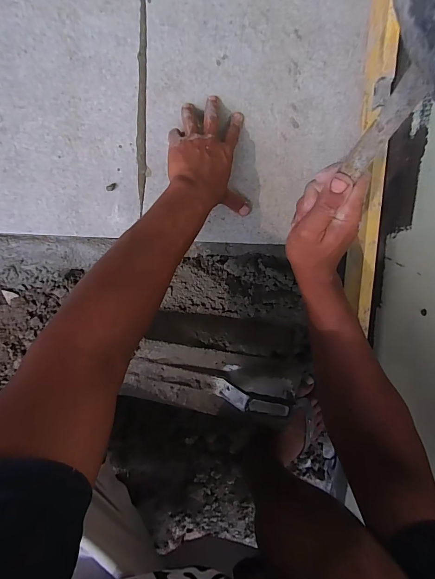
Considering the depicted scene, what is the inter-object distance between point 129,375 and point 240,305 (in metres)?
0.215

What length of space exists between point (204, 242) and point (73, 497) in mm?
385

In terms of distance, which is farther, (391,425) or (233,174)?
(233,174)

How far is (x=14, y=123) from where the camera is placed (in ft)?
1.524

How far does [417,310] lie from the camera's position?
0.451 m

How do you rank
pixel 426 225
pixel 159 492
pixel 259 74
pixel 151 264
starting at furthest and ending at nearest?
pixel 159 492 > pixel 259 74 > pixel 426 225 > pixel 151 264

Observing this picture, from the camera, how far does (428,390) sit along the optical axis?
16.81 inches

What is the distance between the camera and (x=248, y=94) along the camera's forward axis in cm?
49.8

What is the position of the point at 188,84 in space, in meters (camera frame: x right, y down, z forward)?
(-0.042, -0.306, 0.487)

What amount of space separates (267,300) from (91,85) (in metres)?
0.422

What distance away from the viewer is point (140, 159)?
490mm

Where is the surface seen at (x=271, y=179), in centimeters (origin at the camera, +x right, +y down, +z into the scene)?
(8.5, -17.3, 51.7)

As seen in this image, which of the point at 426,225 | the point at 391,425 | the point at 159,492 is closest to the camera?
the point at 391,425

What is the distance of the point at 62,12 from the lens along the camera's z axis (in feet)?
1.502

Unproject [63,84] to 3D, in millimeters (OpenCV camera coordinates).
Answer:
(-219, -292, 466)

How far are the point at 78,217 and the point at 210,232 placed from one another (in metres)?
0.199

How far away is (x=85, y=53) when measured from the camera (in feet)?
1.527

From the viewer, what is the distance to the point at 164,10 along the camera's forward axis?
1.547 ft

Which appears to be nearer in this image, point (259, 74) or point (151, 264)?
point (151, 264)

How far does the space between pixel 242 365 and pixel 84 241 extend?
31.4 centimetres

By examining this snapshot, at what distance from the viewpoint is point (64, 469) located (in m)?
0.208

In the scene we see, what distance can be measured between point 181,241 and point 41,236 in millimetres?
264

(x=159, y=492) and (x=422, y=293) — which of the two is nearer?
(x=422, y=293)
